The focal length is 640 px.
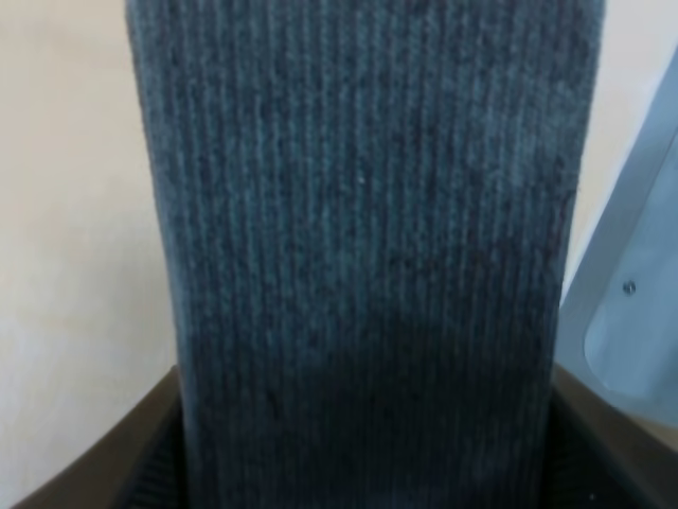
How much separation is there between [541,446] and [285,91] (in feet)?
0.206

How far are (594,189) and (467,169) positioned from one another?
23.7 cm

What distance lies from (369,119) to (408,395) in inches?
1.58

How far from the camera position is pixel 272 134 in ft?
0.268

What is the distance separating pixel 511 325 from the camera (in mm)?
92

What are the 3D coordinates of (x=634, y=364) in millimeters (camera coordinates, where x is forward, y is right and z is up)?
(494, 221, -82)

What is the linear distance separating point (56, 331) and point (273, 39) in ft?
0.922

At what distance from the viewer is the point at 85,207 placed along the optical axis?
30.4cm

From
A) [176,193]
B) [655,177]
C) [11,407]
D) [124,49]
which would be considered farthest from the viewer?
[655,177]

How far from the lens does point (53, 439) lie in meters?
0.333

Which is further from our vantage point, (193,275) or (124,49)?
(124,49)

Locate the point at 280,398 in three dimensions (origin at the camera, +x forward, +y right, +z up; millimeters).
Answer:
(94, -9, -21)

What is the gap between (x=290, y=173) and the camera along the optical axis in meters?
0.083

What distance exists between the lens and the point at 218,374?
9.2 cm

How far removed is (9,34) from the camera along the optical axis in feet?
0.937

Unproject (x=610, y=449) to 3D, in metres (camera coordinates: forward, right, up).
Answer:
(0.082, 0.034, -0.024)

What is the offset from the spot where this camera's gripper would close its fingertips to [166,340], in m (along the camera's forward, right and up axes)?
(0.200, -0.090, -0.014)

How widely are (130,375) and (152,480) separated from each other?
0.256 metres

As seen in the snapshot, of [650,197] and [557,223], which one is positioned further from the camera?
[650,197]

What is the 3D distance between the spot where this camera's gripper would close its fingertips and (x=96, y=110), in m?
0.227

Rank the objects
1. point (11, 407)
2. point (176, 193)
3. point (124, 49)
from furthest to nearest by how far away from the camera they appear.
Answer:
point (11, 407)
point (124, 49)
point (176, 193)

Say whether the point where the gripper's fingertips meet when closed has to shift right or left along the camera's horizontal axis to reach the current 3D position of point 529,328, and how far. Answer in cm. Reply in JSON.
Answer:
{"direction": "right", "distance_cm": 2.3}

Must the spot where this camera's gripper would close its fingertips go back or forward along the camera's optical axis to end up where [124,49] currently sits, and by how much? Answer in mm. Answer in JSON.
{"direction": "forward", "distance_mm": 166}

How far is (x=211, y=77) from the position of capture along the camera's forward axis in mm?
79

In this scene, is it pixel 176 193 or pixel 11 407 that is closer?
pixel 176 193

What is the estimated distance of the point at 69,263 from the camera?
31.1 cm
